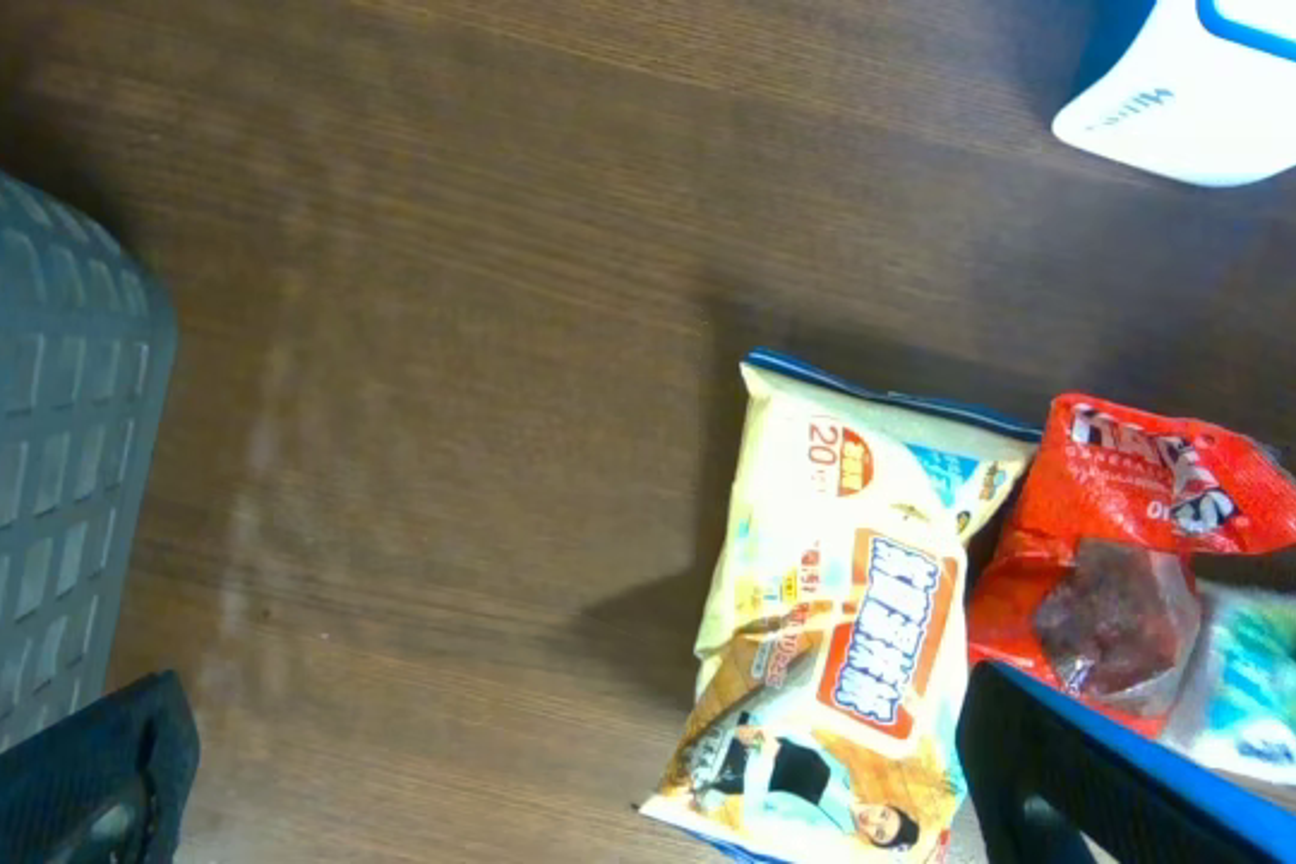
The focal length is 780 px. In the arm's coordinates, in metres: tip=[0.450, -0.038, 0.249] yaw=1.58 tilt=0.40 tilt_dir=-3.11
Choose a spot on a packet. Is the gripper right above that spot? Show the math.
Packet: pixel (812, 771)
Spot straight below the gripper: (586, 475)
Offset right in the image ≈ 0.093 m
Offset up in the image ≈ -0.114 m
Image right, in the arm's axes = (cos(yaw), sin(yaw)) = (cos(1.58), sin(1.58)) = (-0.009, 1.000)
Image up, in the arm's axes = (-sin(yaw), cos(yaw)) = (-1.000, -0.009)
Move = offset right * image right + offset up * image up = 0.093 * (-0.009, 1.000) + (-0.114) * (-1.000, -0.009) = (0.113, 0.094) m
Target = tip + move = (0.450, -0.038) + (0.113, 0.094) = (0.563, 0.056) m
Length of the move = sqrt(0.113^2 + 0.094^2) = 0.147 m
Lined up (within 0.02 m)? 0.147 >= 0.02, so no
